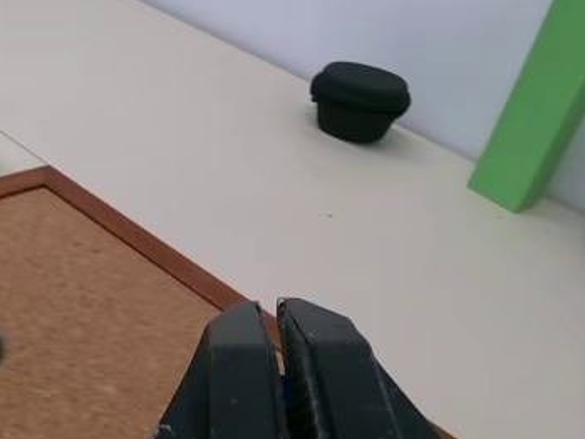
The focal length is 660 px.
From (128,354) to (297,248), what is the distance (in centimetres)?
16.4

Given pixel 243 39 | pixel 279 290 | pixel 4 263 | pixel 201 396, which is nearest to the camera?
pixel 201 396

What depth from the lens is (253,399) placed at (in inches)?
2.68

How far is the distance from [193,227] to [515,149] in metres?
0.298

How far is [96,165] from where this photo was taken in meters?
0.430

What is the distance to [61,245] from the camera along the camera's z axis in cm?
32.5

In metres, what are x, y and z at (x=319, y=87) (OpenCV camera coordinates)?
(0.021, -0.113, 0.591)

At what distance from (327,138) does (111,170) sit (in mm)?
228

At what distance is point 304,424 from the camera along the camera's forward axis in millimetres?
72

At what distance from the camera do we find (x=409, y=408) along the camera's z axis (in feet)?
0.244

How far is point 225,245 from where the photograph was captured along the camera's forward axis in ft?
1.286

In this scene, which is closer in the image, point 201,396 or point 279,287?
point 201,396

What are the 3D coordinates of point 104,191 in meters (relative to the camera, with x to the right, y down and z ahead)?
(-0.117, -0.017, 0.404)

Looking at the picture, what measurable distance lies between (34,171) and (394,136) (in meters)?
0.374

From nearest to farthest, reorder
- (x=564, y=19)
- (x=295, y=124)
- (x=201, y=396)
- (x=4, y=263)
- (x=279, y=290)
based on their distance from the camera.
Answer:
(x=201, y=396) → (x=4, y=263) → (x=279, y=290) → (x=564, y=19) → (x=295, y=124)

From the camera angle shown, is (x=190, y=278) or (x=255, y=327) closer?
(x=255, y=327)

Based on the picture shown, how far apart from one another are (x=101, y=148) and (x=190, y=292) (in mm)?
177

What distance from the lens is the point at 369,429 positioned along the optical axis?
0.221 ft

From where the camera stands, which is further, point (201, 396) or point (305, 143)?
point (305, 143)

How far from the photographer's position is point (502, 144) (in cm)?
57.4

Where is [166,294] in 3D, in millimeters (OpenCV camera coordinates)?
(-62, 37, 318)

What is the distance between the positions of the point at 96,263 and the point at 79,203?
5.5cm

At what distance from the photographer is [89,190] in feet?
1.313
